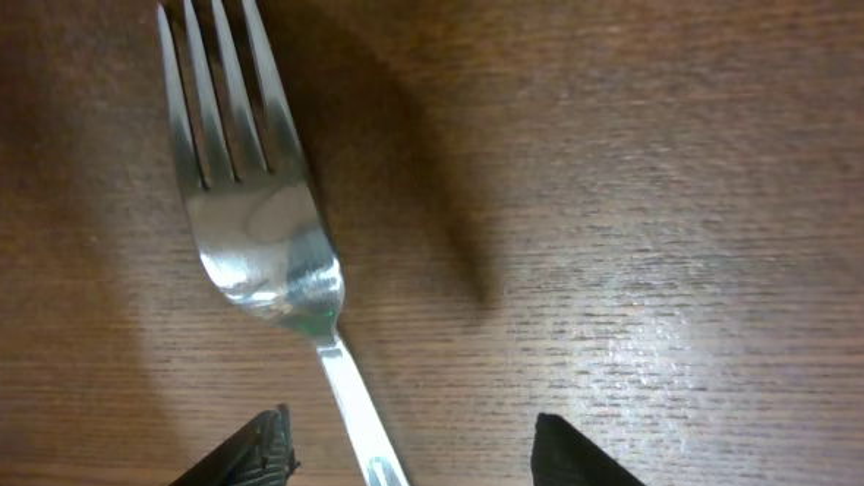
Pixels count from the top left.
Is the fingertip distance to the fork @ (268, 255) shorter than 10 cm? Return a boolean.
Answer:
true
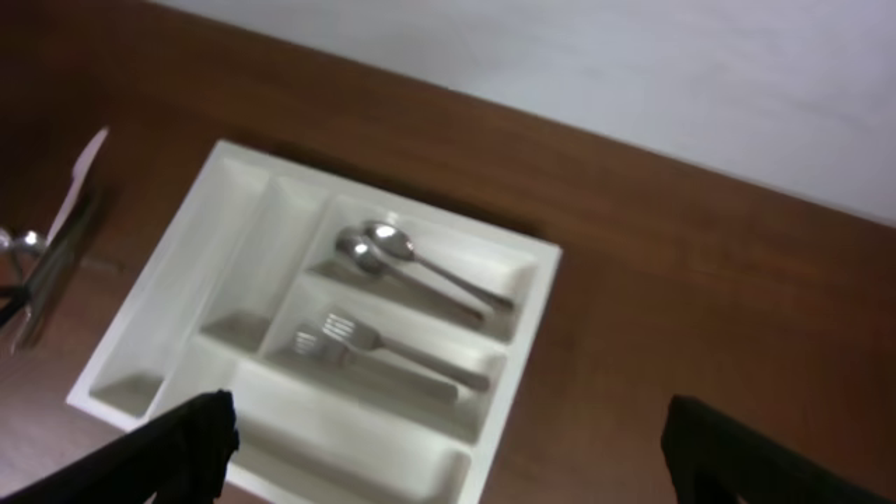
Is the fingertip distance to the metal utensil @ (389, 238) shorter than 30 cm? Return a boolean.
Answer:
false
